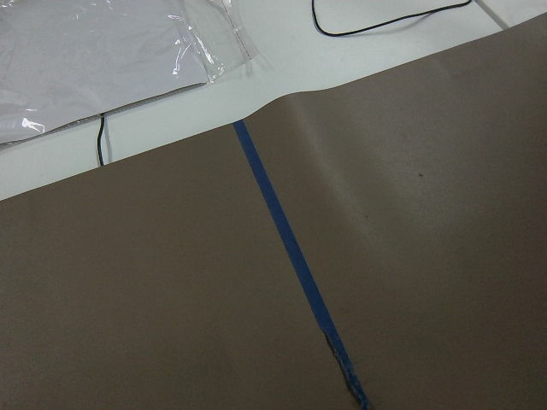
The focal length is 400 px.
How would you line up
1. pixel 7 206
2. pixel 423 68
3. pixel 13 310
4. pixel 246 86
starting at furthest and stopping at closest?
1. pixel 246 86
2. pixel 423 68
3. pixel 7 206
4. pixel 13 310

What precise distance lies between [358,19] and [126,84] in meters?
0.34

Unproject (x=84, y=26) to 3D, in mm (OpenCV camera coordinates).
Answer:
(-287, -273, 599)

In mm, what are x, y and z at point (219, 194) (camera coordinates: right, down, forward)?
(-46, -11, 332)

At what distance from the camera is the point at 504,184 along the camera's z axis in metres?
0.32

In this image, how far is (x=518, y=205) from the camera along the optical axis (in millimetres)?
306

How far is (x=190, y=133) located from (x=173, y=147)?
14.6 cm

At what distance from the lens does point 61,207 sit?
0.34 meters

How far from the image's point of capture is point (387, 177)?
0.33 m

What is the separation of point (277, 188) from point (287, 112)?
0.08 m

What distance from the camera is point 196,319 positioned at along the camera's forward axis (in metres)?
0.29

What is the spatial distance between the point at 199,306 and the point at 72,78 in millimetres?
429

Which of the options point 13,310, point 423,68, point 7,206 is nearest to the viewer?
point 13,310

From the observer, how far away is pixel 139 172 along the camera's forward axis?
0.35m

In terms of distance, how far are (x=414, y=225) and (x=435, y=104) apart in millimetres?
125

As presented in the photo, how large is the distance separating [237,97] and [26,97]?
0.952 feet

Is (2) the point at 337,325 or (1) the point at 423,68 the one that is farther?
(1) the point at 423,68

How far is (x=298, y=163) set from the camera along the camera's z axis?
33.9 centimetres

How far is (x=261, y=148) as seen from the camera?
35.0 cm

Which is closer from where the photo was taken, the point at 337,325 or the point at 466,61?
the point at 337,325

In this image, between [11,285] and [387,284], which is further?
[11,285]

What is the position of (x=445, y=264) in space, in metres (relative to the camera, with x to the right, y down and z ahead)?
(0.125, 0.042, 0.289)

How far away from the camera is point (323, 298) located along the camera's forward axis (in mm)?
285
